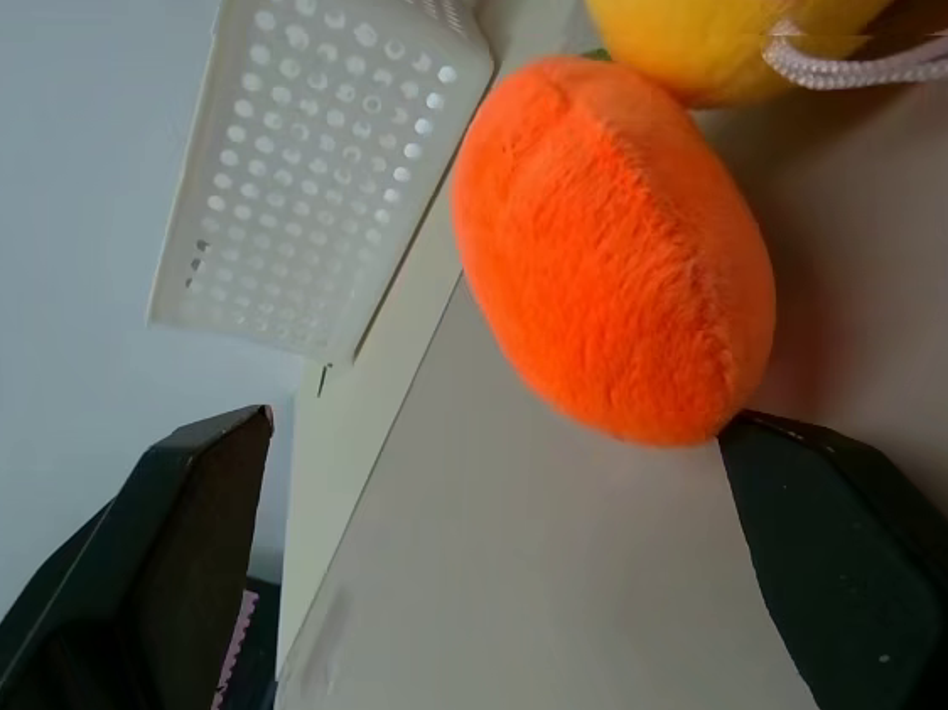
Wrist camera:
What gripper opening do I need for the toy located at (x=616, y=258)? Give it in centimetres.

4.6cm

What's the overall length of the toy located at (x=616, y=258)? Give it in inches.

2.6in

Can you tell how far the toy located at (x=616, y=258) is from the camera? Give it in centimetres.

9.3cm

